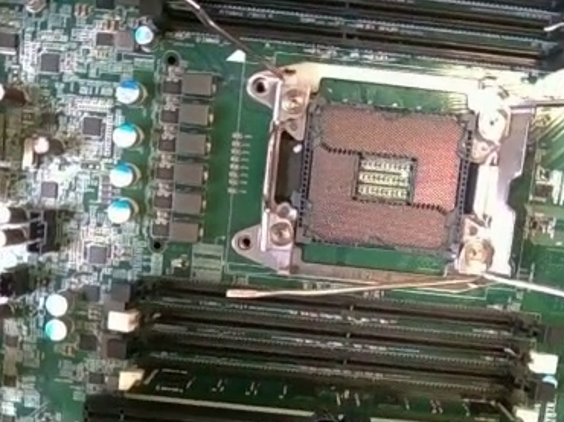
### Zoomed in at the bottom of this image and scrolling up, which of the ram or the open processor socket comes into view first?
the ram

### Approaching the ram to sweep it apart from the open processor socket: come at it from the right or left, in camera terms?
right

### With a horizontal ruler's zero at the left edge of the photo, which has the smaller reading, the ram or the open processor socket?
the ram

